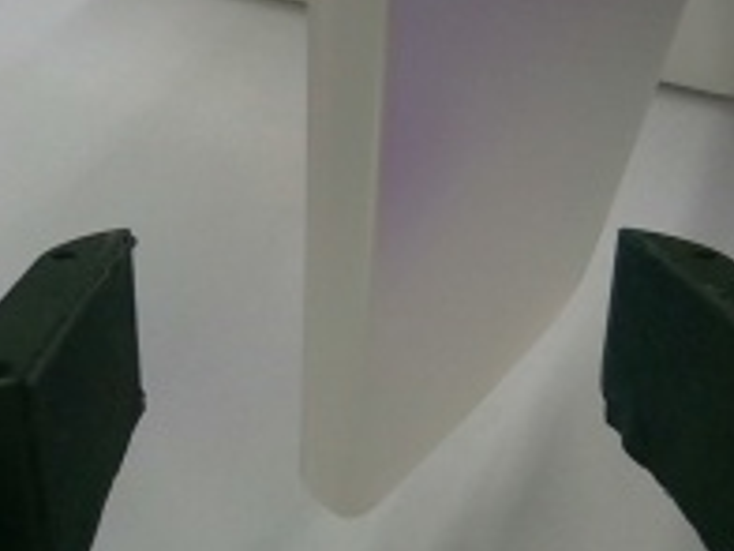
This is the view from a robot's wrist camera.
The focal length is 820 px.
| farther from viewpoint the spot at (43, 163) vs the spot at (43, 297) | The spot at (43, 163). |
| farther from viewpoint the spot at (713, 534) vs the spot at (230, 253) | The spot at (230, 253). |
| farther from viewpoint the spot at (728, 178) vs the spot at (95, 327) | The spot at (728, 178). |
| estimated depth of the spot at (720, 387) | 8.4 cm. |
